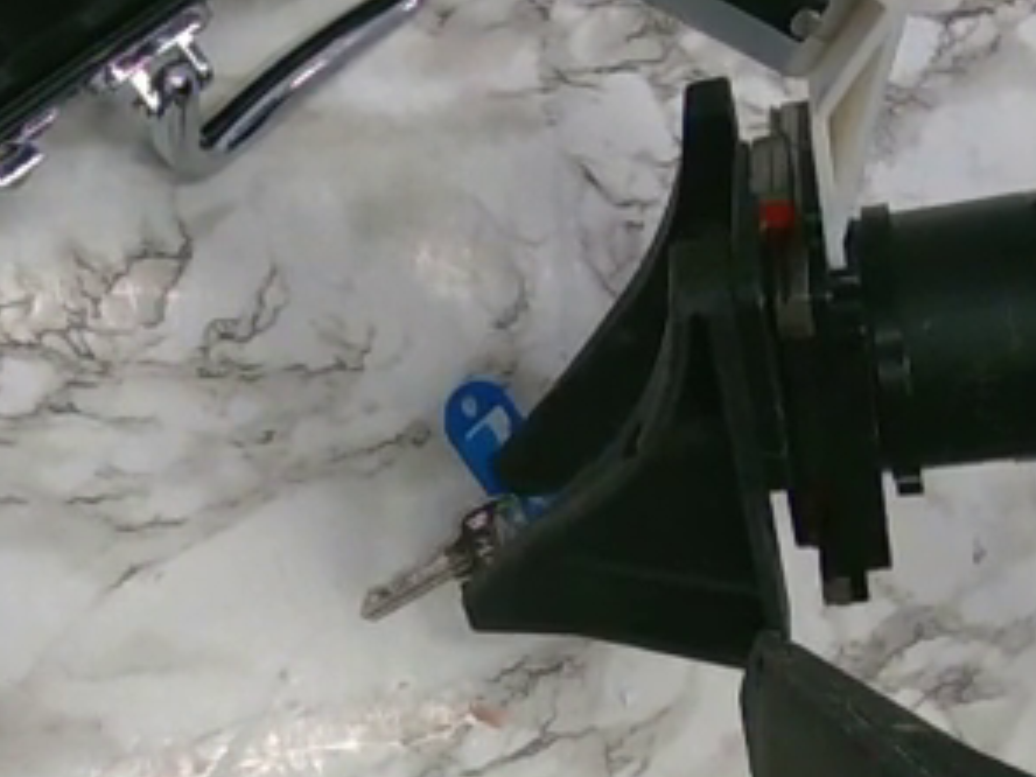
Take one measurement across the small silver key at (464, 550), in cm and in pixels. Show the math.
Actual size ≈ 5.2 cm
Edges: (372, 621), (516, 510)
Size in the image = √((516 − 372)² + (621 − 510)²) = 182 px
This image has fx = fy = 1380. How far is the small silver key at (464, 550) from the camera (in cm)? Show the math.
Distance from the camera = focal length × actual size / size in the image = 1380 × 5.2 / 182 = 39.4 cm
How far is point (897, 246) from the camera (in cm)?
27.8
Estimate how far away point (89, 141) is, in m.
0.330
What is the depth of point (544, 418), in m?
0.363
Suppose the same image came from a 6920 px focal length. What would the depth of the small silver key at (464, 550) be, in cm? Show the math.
Distance from the camera = focal length × actual size / size in the image = 6920 × 5.2 / 182 = 197.7 cm
